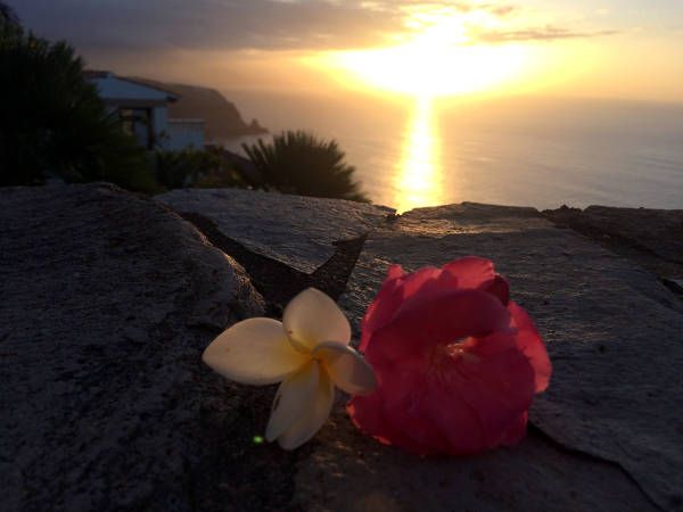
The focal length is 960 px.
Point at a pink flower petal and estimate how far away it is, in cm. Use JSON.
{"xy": [435, 325], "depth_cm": 37.8}
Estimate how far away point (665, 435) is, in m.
0.43
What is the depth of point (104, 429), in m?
0.40
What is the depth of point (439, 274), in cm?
38.9
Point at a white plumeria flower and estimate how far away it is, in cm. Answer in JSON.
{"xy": [295, 363], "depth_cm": 40.0}
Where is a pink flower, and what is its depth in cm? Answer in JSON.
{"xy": [450, 361], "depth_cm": 39.6}
